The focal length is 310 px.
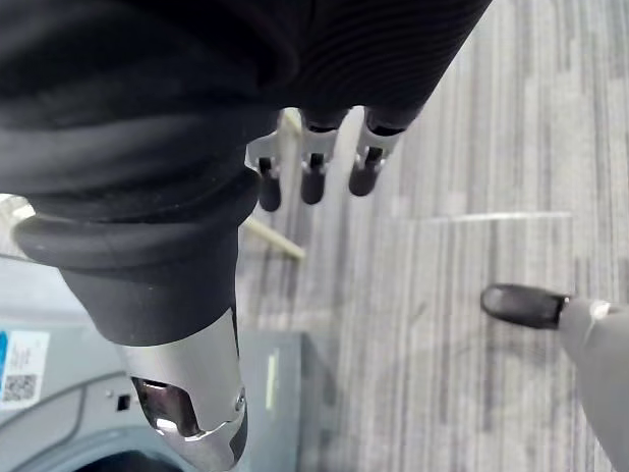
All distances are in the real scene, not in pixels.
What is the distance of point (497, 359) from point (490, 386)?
52 millimetres

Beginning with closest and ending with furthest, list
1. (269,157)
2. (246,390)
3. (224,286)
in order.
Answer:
(224,286)
(269,157)
(246,390)

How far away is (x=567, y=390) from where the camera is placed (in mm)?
525

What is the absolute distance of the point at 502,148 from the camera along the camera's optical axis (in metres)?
0.67

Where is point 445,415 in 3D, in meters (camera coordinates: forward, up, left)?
(0.587, -0.345, -0.251)

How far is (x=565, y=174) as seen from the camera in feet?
2.01

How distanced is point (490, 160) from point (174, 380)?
0.76 m

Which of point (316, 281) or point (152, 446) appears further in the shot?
point (316, 281)

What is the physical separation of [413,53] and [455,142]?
2.464 ft

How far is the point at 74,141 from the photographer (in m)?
0.04

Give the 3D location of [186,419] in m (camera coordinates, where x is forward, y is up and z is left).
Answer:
(0.076, -0.046, 0.032)

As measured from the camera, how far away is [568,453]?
0.50 metres

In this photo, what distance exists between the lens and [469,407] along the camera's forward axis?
1.885 feet

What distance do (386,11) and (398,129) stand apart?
3.05 inches

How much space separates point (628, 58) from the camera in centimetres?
61.0

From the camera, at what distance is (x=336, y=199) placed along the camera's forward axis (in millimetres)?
828

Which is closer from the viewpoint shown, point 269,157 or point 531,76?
point 269,157

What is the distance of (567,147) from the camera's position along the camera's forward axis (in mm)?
623

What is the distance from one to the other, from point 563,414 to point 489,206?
395 mm

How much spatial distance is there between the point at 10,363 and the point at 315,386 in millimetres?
539

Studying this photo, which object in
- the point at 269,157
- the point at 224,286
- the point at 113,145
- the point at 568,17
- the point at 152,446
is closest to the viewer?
the point at 113,145

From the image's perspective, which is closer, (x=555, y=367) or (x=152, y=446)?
(x=152, y=446)

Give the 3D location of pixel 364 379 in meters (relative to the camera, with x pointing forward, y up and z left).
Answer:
(0.667, -0.315, -0.110)
